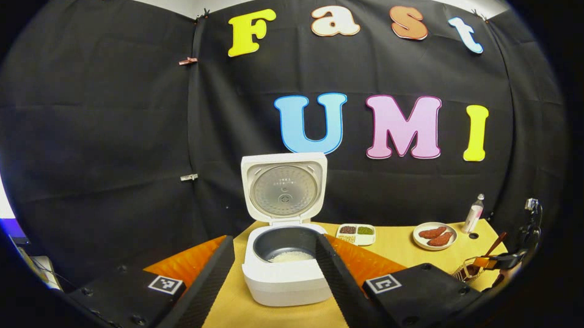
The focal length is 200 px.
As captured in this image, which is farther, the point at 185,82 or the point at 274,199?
the point at 185,82

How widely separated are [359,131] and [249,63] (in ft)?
2.076

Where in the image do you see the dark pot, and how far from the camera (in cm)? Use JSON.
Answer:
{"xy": [289, 247], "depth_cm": 58.7}

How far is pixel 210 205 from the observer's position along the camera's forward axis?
1.023 m

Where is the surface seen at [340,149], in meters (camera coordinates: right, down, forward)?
(0.210, -0.066, 0.820)

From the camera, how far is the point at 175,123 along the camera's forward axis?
2.765ft

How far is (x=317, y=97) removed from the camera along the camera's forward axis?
792 mm

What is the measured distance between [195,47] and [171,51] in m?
0.174

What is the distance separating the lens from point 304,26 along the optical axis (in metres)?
0.707

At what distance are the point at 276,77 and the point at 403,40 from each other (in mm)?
647

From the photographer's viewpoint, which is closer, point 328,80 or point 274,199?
point 274,199

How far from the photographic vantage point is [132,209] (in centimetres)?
62.7

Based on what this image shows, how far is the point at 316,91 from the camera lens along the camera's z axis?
78.6 cm

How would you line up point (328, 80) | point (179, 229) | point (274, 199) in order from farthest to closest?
point (179, 229) > point (328, 80) > point (274, 199)

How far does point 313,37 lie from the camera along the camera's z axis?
71.4cm

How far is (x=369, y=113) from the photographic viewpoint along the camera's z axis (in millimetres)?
752

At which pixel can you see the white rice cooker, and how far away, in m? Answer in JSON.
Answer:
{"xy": [286, 283], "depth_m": 0.314}

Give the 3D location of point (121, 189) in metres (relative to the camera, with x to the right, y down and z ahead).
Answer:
(-0.706, 0.140, 0.580)

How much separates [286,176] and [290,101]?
0.456m

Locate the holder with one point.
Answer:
(468, 270)
